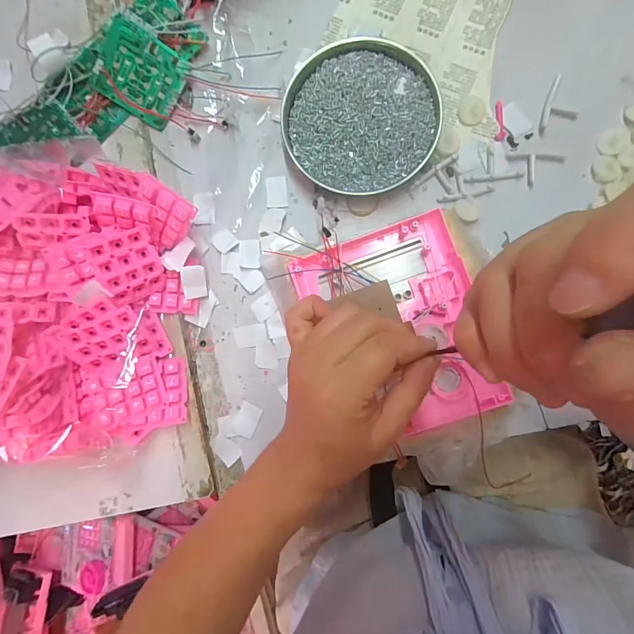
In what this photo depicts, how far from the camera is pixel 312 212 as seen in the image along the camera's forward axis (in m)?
0.357

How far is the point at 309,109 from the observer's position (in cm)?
34.8

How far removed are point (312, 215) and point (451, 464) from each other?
0.248m

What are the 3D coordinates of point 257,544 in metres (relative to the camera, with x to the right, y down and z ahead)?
(-0.038, 0.147, 0.245)

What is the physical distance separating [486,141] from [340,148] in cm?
13.2

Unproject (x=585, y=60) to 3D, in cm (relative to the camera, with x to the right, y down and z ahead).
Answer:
(24.7, -23.6, 34.9)

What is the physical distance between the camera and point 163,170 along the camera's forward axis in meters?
0.368

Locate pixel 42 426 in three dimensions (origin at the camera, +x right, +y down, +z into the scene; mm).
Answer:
(-225, 90, 311)

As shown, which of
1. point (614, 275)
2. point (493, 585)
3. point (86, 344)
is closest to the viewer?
point (614, 275)

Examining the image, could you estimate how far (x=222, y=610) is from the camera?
25.3cm

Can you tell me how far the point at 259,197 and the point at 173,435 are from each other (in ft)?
0.773

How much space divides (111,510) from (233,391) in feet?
0.517

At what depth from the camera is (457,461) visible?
1.002ft

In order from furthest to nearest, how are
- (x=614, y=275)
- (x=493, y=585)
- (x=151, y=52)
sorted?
(x=151, y=52)
(x=493, y=585)
(x=614, y=275)

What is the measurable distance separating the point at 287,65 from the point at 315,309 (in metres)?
0.260

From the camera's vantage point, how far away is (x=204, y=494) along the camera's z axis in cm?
34.4

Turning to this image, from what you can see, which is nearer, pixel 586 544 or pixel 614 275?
pixel 614 275

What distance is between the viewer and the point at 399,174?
334mm

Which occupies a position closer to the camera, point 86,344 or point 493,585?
point 493,585

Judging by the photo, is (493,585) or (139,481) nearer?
(493,585)

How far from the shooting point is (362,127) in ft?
1.129

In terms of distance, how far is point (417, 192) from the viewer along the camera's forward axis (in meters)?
0.349

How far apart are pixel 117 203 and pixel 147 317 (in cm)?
10.0
